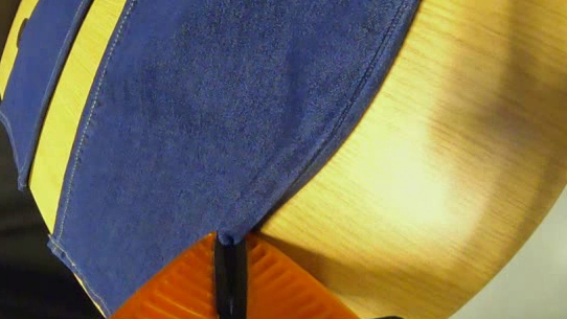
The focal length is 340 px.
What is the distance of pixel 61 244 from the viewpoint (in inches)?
10.05

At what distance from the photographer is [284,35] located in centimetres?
14.2

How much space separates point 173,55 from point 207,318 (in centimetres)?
15.6

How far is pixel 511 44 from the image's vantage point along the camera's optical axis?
94 mm

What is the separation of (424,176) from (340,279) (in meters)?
0.059

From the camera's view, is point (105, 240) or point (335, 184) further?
point (105, 240)

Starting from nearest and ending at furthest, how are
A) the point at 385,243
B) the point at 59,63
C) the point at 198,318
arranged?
the point at 198,318 → the point at 385,243 → the point at 59,63

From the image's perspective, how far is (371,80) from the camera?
120 millimetres

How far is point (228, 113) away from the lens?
0.159 m

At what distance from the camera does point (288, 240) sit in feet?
0.475

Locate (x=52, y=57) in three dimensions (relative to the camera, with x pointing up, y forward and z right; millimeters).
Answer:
(118, 284, -250)

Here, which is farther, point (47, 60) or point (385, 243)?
point (47, 60)

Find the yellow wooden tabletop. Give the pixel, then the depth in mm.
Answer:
[492, 36], 97 mm

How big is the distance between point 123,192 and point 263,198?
11.1 cm

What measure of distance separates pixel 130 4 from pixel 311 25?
6.15 inches

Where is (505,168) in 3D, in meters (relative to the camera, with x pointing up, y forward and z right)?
(-0.007, 0.100, 0.078)

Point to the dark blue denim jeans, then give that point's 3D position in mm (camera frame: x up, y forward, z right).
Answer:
(251, 4), at (86, 148, -14)

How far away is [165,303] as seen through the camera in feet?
0.305

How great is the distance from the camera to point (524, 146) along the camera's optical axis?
0.095m
